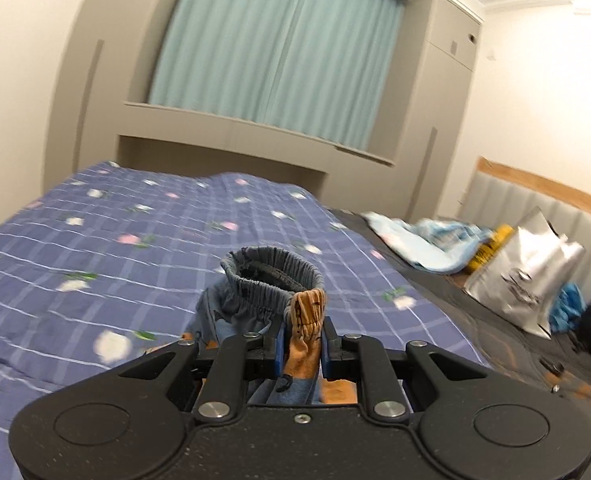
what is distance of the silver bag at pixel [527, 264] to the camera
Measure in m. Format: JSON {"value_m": 0.66}
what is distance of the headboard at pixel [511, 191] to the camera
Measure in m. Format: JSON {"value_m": 1.36}
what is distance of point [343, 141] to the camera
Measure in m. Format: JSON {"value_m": 2.33}
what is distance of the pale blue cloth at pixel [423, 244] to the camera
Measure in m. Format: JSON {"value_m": 1.14}
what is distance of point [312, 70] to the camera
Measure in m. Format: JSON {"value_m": 2.05}
